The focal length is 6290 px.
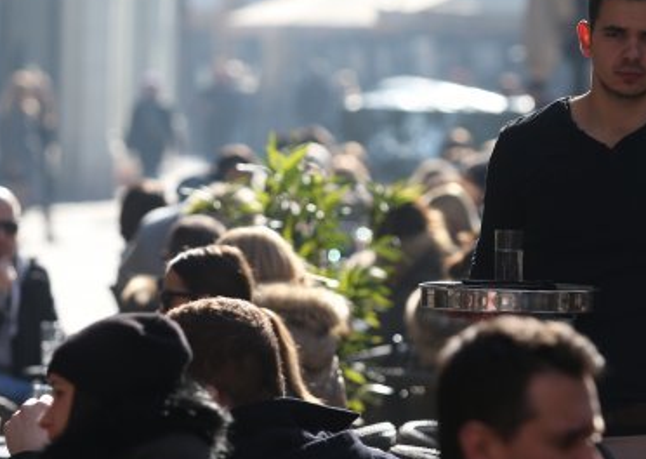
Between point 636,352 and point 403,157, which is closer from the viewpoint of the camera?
point 636,352

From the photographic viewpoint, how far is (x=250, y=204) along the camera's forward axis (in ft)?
80.9

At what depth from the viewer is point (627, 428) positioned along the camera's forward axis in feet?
45.0

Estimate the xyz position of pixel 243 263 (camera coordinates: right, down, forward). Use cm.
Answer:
(-22, 9, 1761)

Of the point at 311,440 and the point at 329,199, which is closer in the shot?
the point at 311,440

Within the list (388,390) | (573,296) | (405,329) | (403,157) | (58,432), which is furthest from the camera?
(403,157)

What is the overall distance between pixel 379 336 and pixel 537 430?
17977 millimetres

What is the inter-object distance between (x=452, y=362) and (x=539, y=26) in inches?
1228

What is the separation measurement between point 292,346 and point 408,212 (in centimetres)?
1231

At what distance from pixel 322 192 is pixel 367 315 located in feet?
2.94

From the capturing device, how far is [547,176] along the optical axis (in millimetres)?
13743

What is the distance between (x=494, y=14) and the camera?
77.5 metres

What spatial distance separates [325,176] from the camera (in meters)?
25.8

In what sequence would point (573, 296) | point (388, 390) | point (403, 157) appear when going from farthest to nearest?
point (403, 157), point (388, 390), point (573, 296)

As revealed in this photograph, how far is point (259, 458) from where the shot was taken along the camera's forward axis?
1335 cm

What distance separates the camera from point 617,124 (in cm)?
1375

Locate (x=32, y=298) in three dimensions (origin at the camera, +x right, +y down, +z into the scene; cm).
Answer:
(-118, 28, 2543)

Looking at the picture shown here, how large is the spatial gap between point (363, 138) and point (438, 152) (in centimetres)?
92

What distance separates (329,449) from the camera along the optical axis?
13.6m

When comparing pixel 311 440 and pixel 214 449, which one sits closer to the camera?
pixel 214 449

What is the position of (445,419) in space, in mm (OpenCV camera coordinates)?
(179, 278, 9194)

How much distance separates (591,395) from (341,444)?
4536 mm

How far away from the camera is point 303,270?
20595 millimetres
